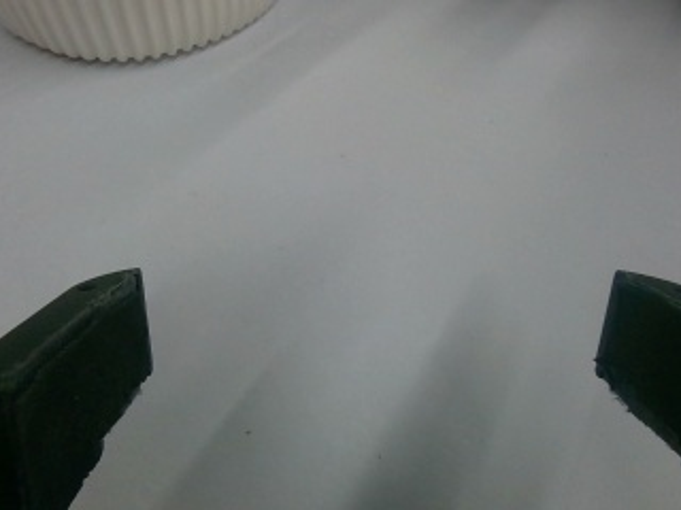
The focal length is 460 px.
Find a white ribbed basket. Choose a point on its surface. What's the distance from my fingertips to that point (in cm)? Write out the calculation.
Where the fingertips would meet: at (371, 285), depth: about 11.4 cm
White ribbed basket: at (105, 30), depth: about 18.7 cm
Ahead = object depth - fingertip depth = 18.7 - 11.4 = 7.3 cm
Right of the fingertips: about -10.2 cm
Down from the fingertips: about -9.9 cm
Total distance = sqrt(ahead^2 + right^2 + down^2) = sqrt(7.3^2 + (-10.2)^2 + (-9.9)^2) = 16.0 cm
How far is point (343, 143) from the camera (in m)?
0.19
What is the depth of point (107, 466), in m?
0.12
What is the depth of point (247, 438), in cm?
12.3
